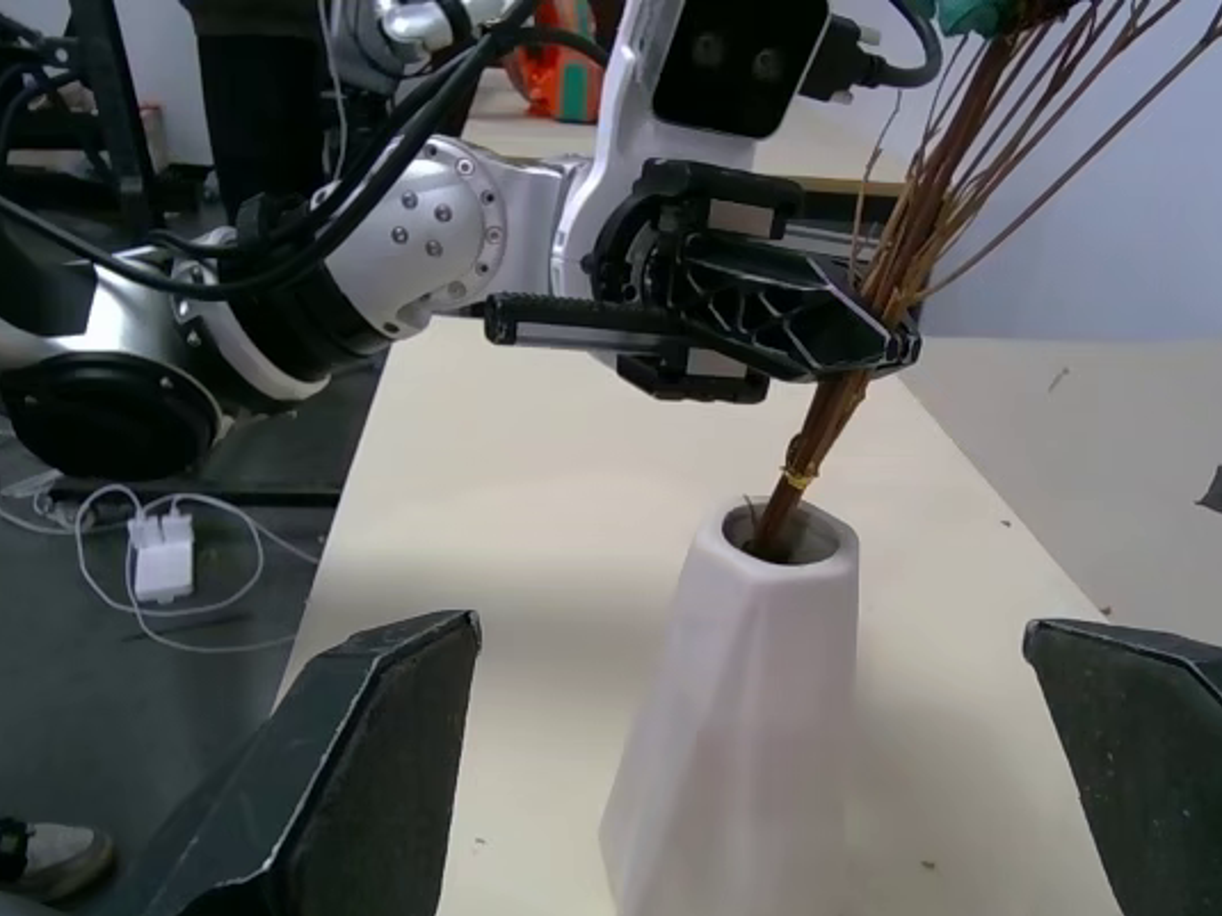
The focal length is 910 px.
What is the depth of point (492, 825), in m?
0.330
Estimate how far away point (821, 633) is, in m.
0.229
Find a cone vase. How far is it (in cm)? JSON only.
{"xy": [734, 754], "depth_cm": 23.8}
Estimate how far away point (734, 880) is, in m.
0.255
